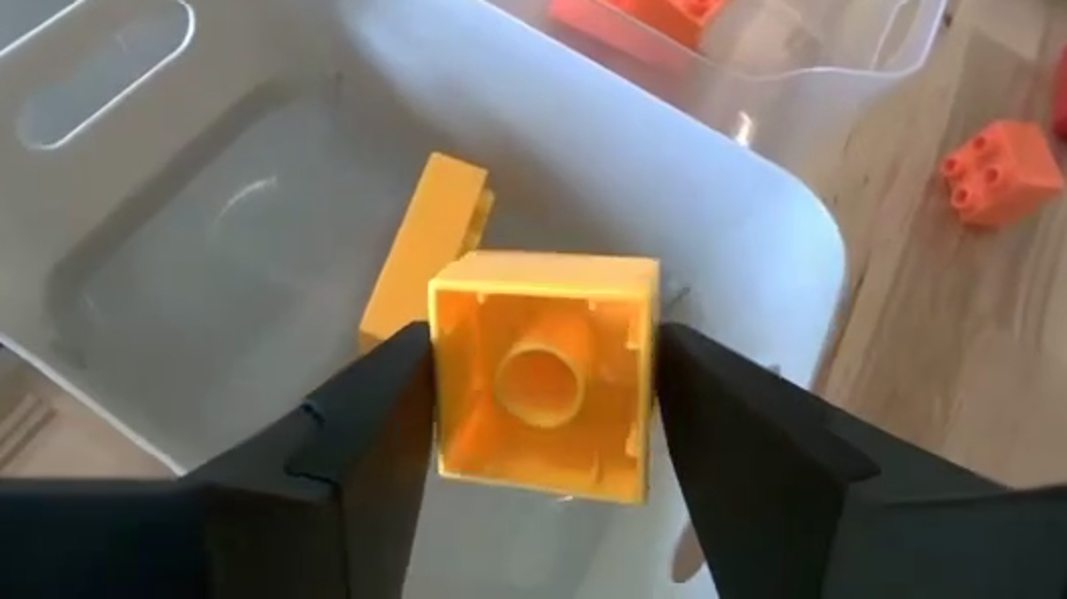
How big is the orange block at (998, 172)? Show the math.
True size: about 3.8 cm
Edge pixels: (979, 134), (1022, 218)
Size in pixels = sqrt((1022 - 979)^2 + (218 - 134)^2) = 94 px
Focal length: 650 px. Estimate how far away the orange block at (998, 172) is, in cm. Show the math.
Depth = focal length * true size / size in pixels = 650 * 3.8 / 94 = 26.3 cm
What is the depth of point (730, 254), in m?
0.19
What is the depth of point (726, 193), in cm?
17.9
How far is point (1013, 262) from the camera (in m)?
0.27
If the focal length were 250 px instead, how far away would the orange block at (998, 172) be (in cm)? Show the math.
Depth = focal length * true size / size in pixels = 250 * 3.8 / 94 = 10.1 cm
